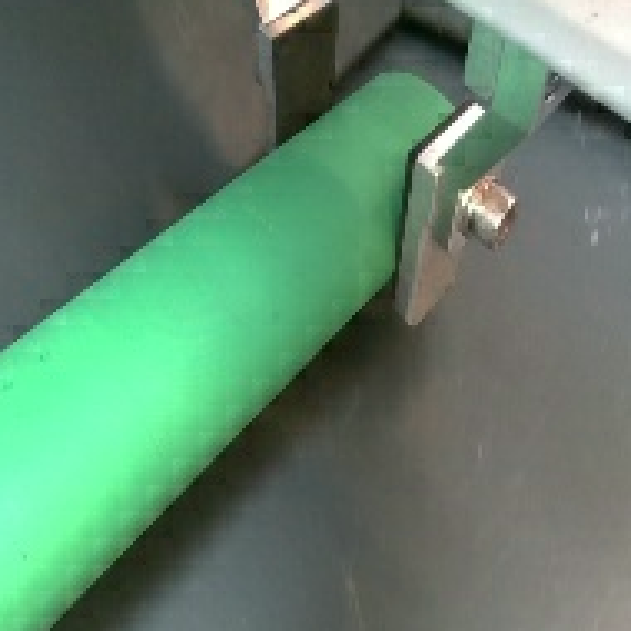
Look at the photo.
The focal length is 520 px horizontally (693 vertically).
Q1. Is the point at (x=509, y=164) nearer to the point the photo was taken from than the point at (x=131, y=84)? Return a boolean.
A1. False

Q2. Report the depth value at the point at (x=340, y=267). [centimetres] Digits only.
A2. 13.3

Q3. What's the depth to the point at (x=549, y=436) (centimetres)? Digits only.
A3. 13.9

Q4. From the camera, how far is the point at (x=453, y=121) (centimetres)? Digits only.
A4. 12.5

